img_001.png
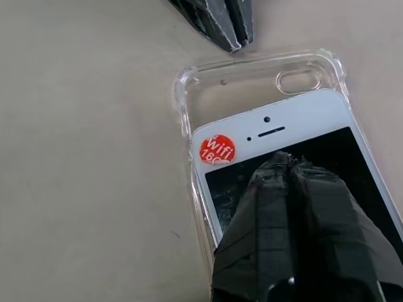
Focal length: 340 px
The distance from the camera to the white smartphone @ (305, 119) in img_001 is 11.2 centimetres.
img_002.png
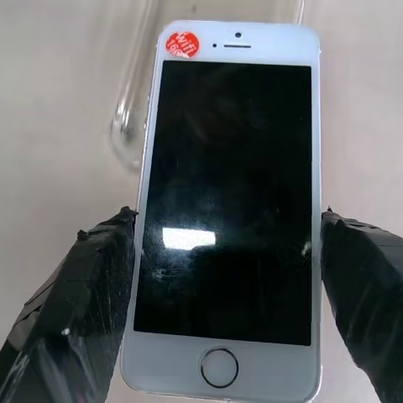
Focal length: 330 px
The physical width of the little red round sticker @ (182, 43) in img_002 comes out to 1.1 centimetres.
